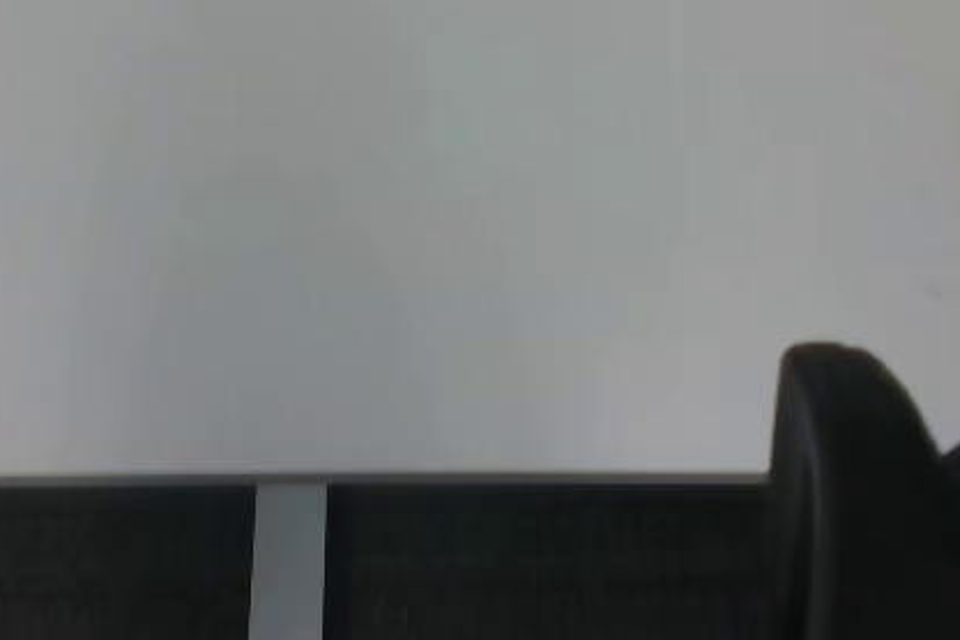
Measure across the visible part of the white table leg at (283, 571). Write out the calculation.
True span ≈ 6.7 cm
Edges: (253, 571), (322, 573)
Apparent span = sqrt((322 - 253)^2 + (573 - 571)^2) = 69 px
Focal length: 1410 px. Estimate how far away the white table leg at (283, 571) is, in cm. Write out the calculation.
Depth = focal length * true span / apparent span = 1410 * 6.7 / 69 = 136.9 cm
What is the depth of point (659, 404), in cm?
47.4
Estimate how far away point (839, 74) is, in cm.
52.8
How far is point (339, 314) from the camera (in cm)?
49.0
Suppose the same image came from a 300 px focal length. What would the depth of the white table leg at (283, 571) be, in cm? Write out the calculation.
Depth = focal length * true span / apparent span = 300 * 6.7 / 69 = 29.1 cm
